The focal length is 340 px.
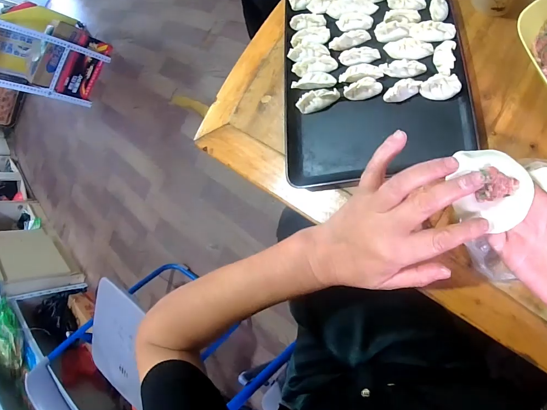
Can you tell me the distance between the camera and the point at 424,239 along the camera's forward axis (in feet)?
0.769

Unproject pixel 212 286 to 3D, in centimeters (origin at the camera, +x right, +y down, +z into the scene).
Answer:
(-6.3, 7.7, 32.4)

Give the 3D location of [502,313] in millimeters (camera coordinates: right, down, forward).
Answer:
(249, 117, 294)

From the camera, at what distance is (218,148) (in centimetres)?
49.2

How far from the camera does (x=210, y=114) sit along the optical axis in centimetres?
50.4

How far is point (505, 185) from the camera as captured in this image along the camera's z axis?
22.8cm

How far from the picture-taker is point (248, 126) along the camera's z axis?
468mm

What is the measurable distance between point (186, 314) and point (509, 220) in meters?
0.315

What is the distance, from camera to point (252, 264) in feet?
1.048

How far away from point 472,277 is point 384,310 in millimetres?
127

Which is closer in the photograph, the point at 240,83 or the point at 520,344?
the point at 520,344

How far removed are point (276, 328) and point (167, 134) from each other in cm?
92.3

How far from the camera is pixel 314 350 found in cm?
49.9

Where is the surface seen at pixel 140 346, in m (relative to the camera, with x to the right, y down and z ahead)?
(-0.161, 0.148, 0.341)

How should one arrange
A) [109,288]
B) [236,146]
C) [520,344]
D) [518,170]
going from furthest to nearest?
[109,288], [236,146], [520,344], [518,170]

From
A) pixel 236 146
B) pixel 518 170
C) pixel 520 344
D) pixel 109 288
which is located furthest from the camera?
pixel 109 288

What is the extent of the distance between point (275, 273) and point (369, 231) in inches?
4.03

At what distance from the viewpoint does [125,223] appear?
1.558 m

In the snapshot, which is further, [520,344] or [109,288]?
[109,288]

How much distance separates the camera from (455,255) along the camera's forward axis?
0.328m

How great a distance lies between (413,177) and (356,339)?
26.1 cm

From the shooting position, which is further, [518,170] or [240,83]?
[240,83]

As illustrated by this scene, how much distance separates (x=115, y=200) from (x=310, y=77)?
1501 mm
